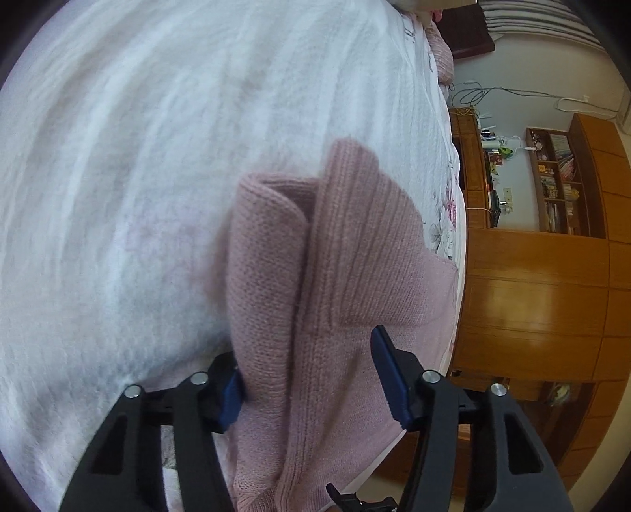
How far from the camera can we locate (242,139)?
0.295 feet

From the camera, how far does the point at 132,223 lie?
60mm

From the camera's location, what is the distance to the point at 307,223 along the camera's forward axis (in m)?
0.083

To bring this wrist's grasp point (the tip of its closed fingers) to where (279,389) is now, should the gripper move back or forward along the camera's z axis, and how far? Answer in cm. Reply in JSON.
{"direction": "back", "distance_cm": 4.6}

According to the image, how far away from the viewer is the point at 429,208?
330 millimetres

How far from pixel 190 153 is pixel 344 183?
0.059m

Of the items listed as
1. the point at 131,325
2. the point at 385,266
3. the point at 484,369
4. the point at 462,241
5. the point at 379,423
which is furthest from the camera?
the point at 484,369

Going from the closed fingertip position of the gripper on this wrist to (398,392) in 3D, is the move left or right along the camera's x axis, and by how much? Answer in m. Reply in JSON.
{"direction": "right", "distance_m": 0.030}

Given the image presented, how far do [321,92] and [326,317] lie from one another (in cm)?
13.8

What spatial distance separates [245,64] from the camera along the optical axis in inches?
3.23

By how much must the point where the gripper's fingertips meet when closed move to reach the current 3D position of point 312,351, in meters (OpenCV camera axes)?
(0.000, -0.001, -0.038)

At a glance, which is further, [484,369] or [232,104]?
[484,369]

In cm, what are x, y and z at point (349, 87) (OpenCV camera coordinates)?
(2.7, -14.2, 15.1)

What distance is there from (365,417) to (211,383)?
0.503ft

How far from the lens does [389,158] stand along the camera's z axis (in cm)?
20.4

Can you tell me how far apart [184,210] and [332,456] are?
19.4cm

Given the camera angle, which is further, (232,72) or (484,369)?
(484,369)

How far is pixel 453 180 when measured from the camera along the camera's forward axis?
1.775ft

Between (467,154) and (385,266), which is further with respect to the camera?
(467,154)

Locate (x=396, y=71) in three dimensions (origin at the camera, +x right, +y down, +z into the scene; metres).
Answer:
(0.101, -0.243, 0.213)

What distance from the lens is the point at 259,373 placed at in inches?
3.16

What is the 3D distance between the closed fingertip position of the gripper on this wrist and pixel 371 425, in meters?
0.136

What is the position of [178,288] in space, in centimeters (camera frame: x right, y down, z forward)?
(-4.8, 0.8, 7.6)

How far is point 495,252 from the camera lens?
145.1cm

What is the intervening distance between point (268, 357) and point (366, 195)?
0.241 feet

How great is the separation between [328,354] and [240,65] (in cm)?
14.0

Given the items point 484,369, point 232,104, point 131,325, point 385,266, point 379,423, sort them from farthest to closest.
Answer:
point 484,369, point 379,423, point 385,266, point 232,104, point 131,325
